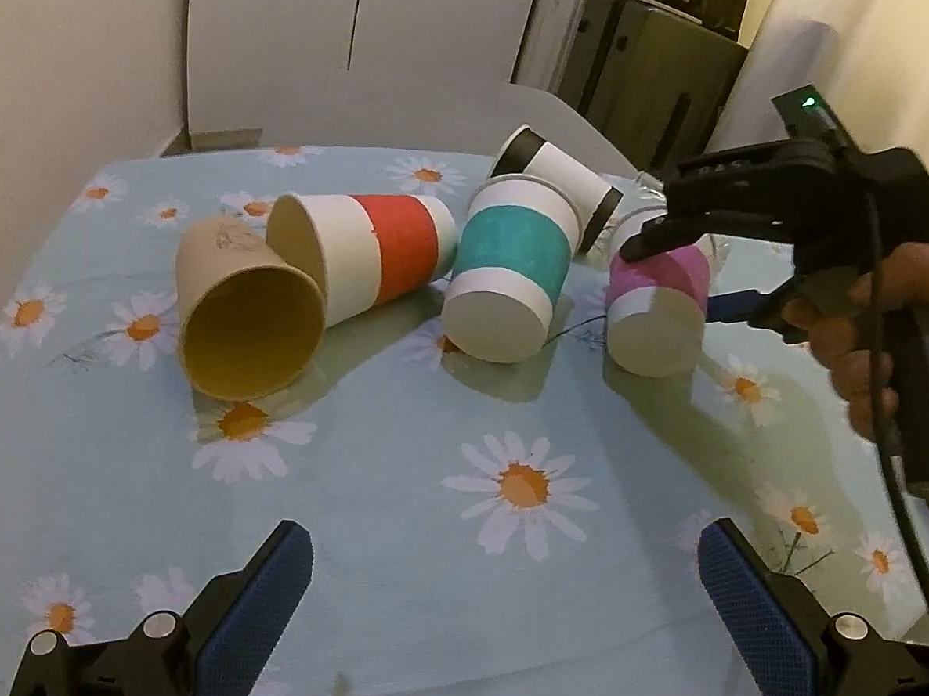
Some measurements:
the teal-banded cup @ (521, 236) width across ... 56 mm
